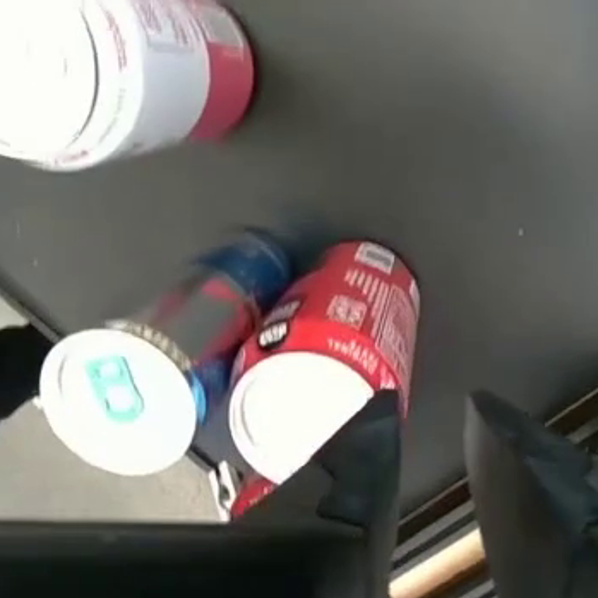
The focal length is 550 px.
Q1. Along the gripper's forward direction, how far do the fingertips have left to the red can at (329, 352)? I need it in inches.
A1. 2.9 inches

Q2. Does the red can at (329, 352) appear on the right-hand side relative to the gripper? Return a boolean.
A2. false

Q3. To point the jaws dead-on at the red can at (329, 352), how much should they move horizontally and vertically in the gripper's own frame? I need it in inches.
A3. 1.1 inches left, then 0.9 inches down

